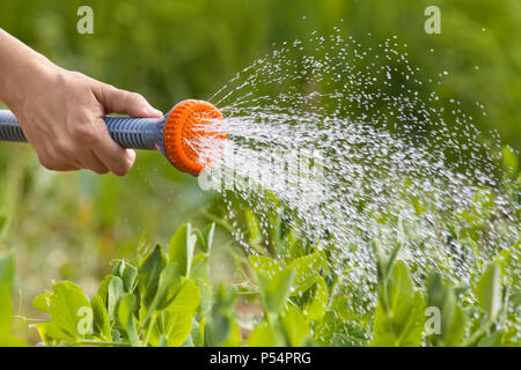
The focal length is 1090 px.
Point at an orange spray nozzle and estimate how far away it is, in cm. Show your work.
Location: (192, 135)
Endpoints: (188, 172), (197, 101)
Size in the image = √((197 - 188)² + (172 - 101)²) = 72 px
Real size ≈ 7.1 cm
Depth = focal length × real size / size in the image = 1090 × 7.1 / 72 = 107.5 cm
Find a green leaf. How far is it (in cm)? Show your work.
Location: (398, 311)
Endpoints: (397, 346), (401, 261)
Size in the image = √((401 - 397)² + (346 - 261)²) = 85 px
Real size ≈ 6.0 cm
Depth = focal length × real size / size in the image = 1090 × 6.0 / 85 = 76.9 cm
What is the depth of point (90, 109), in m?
1.141
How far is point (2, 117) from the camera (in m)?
1.241
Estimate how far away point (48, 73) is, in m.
1.157
